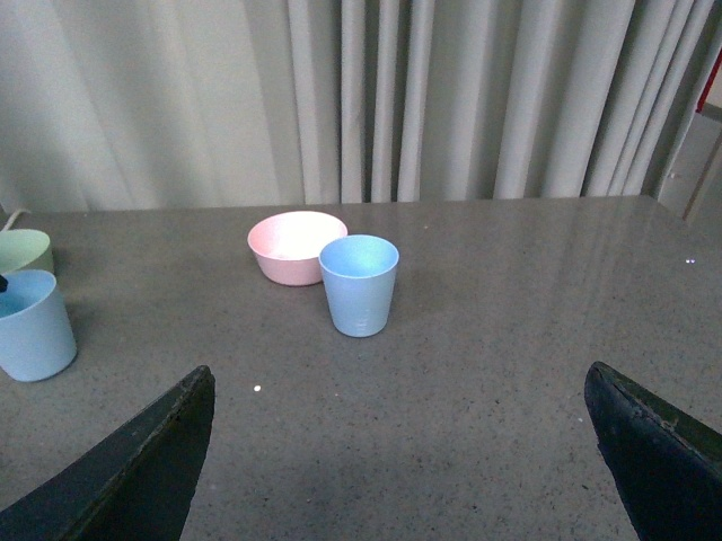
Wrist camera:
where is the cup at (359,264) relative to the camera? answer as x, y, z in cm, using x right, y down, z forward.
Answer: (-0.2, -1.2, 46.8)
